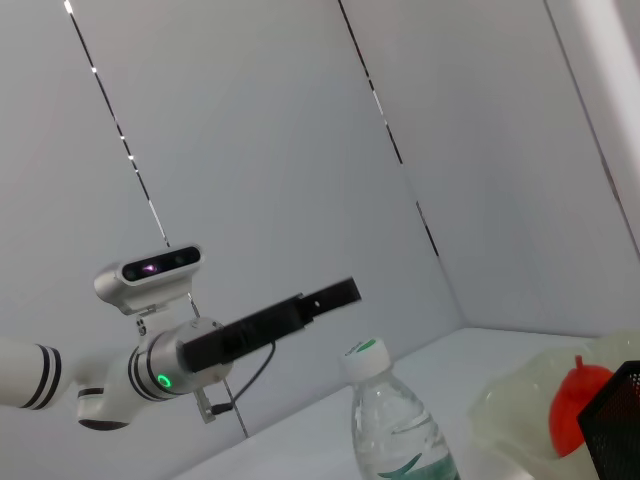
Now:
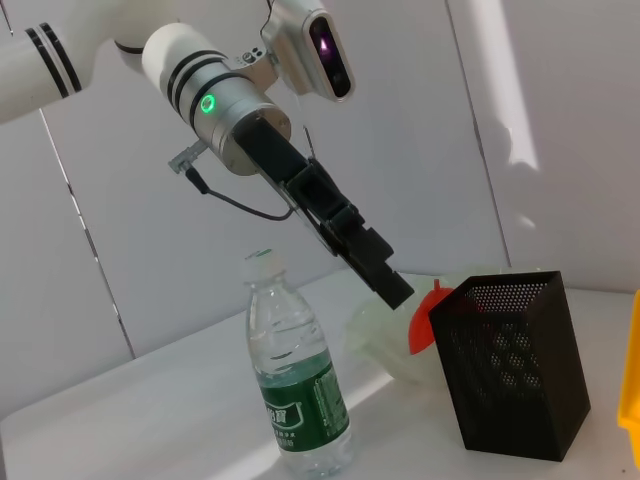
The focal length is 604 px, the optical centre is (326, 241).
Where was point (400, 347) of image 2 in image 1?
[539, 437]
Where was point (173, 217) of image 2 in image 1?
[278, 288]
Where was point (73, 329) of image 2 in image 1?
[186, 410]
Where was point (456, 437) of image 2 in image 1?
out of view
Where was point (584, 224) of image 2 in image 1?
out of view
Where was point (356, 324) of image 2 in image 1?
[482, 409]
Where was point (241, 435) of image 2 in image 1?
out of view
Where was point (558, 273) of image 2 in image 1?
out of view
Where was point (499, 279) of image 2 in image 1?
out of view
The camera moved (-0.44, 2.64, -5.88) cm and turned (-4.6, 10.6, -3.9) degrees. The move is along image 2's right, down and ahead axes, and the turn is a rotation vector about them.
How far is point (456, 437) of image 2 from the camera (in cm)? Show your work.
Match in image 1: out of view, so can't triangulate
Depth by eye ≈ 47.2 cm
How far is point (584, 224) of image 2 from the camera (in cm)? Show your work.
Match in image 1: out of view, so can't triangulate
Depth by eye ≈ 66.6 cm
